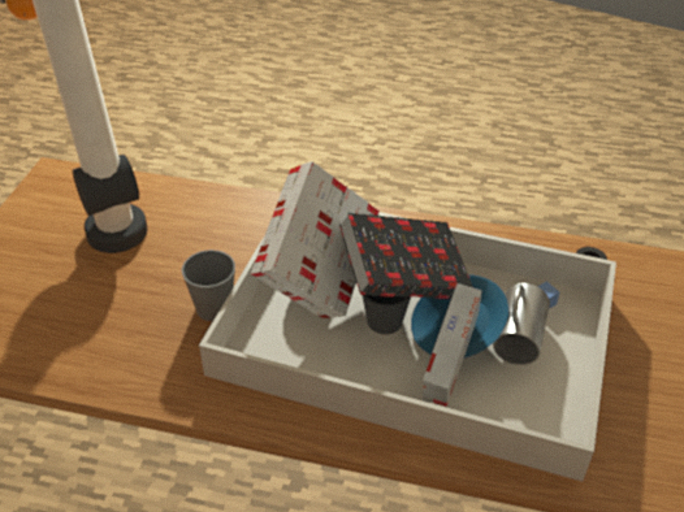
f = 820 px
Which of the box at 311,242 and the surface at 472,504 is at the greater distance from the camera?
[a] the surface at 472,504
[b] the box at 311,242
[a]
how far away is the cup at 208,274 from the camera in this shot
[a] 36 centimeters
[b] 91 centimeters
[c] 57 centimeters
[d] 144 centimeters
[d]
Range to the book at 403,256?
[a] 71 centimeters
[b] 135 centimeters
[b]
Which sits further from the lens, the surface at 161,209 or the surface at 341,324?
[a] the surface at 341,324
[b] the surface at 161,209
[b]
